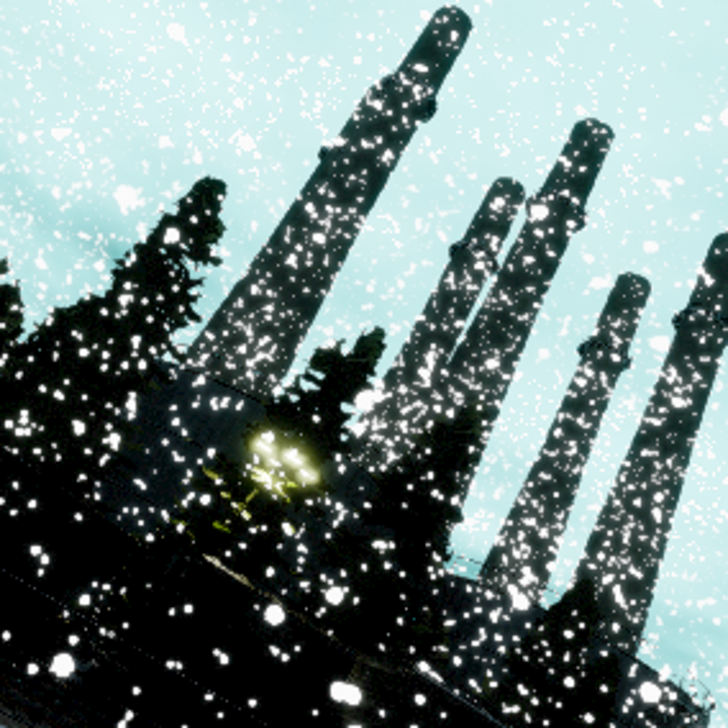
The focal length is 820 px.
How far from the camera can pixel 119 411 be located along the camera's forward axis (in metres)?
36.0

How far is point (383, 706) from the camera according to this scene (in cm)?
2097

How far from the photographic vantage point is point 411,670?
20861mm

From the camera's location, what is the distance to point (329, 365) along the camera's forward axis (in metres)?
31.4

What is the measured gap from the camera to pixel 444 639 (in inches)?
1365

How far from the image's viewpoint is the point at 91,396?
31702 millimetres

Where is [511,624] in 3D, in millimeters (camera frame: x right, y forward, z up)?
(7233, 44511, -13422)

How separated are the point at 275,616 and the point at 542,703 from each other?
35.4 m

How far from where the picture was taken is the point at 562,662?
38.8 metres

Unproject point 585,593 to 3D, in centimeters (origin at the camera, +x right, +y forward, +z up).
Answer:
(987, 4002, -1053)

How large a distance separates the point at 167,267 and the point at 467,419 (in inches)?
544

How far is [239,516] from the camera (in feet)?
99.5

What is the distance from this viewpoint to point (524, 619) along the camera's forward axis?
44.5m

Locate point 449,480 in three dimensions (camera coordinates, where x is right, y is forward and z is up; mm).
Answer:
(3089, 33095, -4529)
